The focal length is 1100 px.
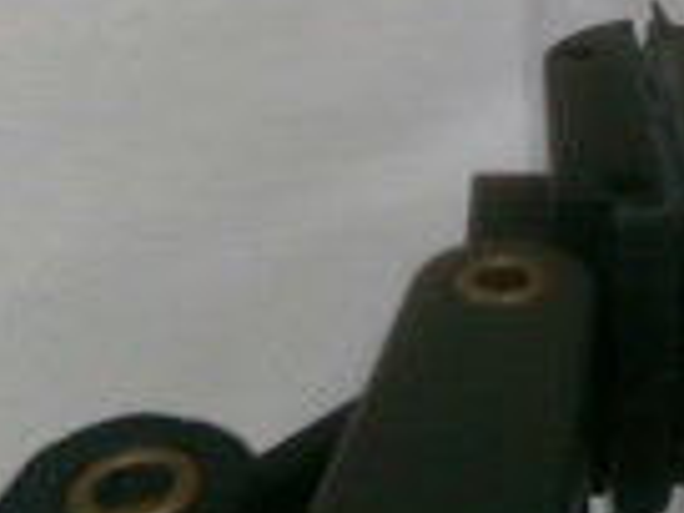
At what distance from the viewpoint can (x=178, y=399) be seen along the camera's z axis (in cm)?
18.0

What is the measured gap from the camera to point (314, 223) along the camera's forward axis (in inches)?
7.47

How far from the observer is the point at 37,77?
0.211m

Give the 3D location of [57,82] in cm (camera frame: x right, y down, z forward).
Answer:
(-4.9, -3.2, 21.0)

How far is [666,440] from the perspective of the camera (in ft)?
0.295

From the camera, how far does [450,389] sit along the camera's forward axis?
0.070m

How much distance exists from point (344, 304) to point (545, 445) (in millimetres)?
118

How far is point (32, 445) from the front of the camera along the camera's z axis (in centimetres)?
18.1

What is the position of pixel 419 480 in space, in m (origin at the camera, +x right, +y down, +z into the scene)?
(0.005, 0.013, 0.063)

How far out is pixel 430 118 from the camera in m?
0.195

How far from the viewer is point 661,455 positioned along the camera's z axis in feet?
0.296

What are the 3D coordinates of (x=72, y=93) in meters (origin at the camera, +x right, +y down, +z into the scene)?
(-0.046, -0.030, 0.208)

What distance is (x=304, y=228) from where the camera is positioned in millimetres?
190
